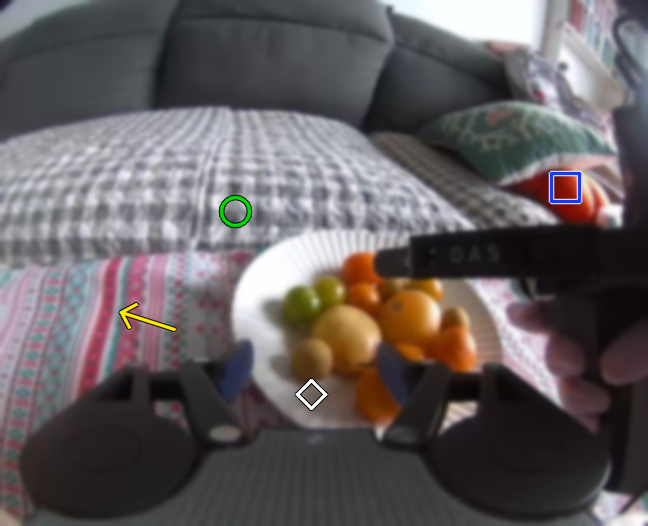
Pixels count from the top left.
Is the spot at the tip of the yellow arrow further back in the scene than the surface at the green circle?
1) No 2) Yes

1

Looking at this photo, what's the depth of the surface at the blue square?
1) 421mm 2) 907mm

1

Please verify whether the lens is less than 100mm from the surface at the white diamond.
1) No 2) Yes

1

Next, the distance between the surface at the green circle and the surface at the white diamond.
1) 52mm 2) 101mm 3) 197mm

3

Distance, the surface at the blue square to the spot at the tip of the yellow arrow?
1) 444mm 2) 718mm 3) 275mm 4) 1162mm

2

